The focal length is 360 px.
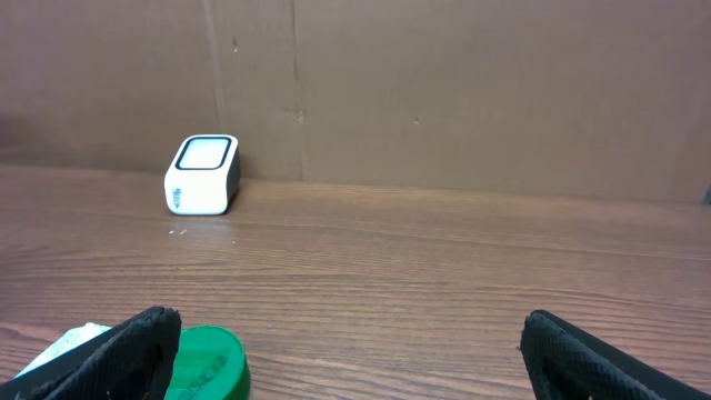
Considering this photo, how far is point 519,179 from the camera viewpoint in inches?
23.54

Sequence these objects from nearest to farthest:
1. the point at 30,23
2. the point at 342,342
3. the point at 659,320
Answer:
the point at 342,342
the point at 659,320
the point at 30,23

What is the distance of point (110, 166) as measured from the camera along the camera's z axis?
0.70m

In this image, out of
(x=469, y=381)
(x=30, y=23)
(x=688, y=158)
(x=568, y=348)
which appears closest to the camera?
(x=568, y=348)

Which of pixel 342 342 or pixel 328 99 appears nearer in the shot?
pixel 342 342

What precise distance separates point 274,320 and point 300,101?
369 millimetres

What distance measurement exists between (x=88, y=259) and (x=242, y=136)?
30.0 cm

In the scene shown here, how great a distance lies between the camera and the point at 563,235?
1.612ft

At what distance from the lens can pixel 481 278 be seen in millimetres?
406

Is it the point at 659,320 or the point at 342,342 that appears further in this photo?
the point at 659,320

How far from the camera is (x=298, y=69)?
1.870ft

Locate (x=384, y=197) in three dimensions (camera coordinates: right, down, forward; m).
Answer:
(0.054, -0.002, 0.598)

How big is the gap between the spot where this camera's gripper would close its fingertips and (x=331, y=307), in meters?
0.28

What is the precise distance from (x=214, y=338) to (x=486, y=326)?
24.7 centimetres

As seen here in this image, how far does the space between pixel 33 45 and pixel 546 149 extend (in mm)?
882

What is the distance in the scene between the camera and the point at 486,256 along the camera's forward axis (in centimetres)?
44.6

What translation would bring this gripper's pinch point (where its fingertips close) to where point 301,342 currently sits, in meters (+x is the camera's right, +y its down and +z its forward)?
(-0.045, 0.095, 0.228)

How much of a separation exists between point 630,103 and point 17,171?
1.07m

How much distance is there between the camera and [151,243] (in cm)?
46.4

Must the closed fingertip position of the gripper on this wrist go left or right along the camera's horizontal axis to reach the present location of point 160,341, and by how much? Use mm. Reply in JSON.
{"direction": "left", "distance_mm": 48}

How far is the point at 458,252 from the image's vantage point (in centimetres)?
45.1

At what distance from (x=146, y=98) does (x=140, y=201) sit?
191 mm

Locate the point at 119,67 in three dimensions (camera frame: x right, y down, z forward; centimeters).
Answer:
(-40.0, -22.6, 61.3)

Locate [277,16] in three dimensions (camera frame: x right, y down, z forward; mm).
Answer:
(-113, -275, 540)

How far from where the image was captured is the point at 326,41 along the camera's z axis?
0.55m

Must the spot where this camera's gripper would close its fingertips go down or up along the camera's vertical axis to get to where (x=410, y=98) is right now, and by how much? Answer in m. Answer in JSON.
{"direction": "up", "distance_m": 0.192}

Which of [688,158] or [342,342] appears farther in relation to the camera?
[688,158]
